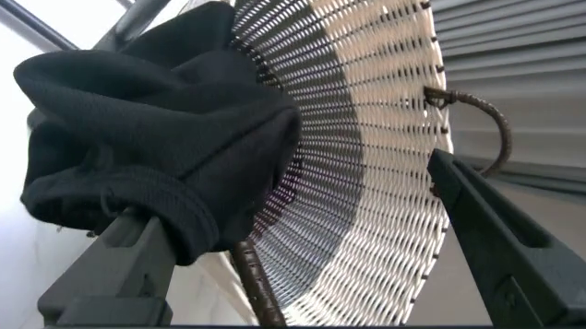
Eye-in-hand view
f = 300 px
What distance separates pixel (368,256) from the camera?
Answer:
46.0 cm
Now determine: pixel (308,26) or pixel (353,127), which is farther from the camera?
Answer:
pixel (353,127)
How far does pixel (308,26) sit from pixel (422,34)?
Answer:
15.8 cm
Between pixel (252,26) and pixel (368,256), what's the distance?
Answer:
40.2 cm
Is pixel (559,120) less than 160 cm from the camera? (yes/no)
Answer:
yes
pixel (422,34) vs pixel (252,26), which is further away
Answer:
pixel (252,26)
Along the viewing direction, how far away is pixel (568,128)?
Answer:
88.5 cm
